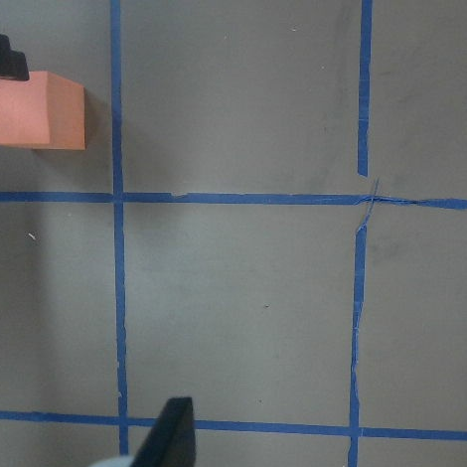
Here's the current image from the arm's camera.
How much does the wrist need to advance for the fingertips to be even with the orange block at pixel (38,113)? Answer: 25.7 centimeters
Align with the orange block at pixel (38,113): left or right? Answer: Left
How much higher or lower than the tool line is the orange block at pixel (38,113), as seen by the wrist camera? Answer: 14.3 centimeters up
